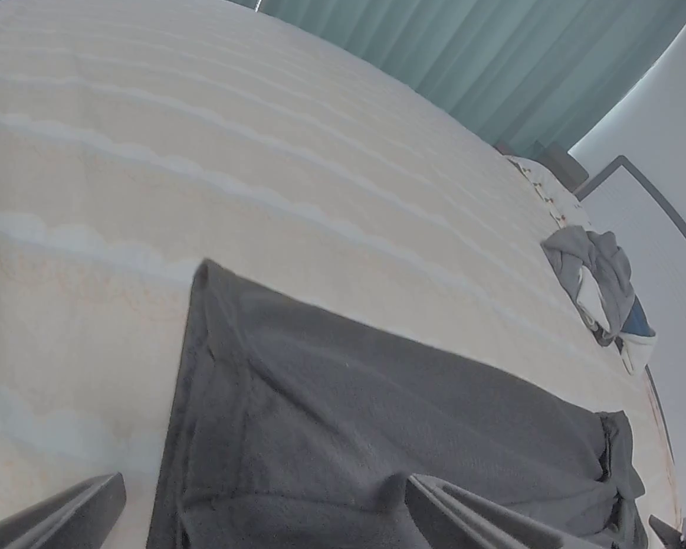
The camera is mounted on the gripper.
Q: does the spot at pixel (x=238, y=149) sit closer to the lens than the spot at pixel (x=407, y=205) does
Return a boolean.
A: true
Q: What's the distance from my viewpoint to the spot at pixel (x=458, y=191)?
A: around 43.9 cm
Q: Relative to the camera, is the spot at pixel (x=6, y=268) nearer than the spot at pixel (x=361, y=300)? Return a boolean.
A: true
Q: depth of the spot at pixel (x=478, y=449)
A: around 15.4 cm
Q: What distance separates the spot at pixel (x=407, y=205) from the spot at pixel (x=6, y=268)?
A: around 29.4 cm
